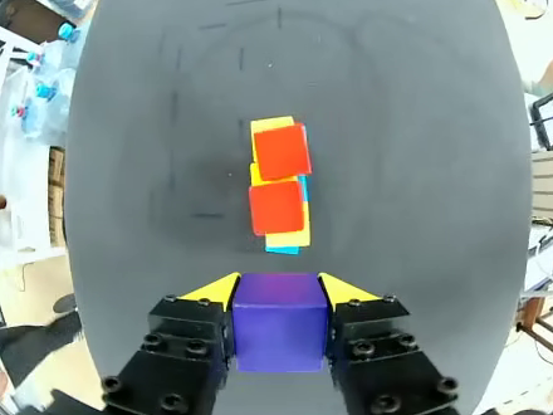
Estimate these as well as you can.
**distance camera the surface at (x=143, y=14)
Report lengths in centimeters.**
28.3 centimeters

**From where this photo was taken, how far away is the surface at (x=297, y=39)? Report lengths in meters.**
0.258 meters

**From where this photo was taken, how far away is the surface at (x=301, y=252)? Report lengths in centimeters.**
27.7 centimeters

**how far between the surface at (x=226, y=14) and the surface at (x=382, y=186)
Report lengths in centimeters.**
28.3 centimeters

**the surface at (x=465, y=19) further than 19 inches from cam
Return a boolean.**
false

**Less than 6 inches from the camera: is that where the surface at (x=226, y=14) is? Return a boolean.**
false

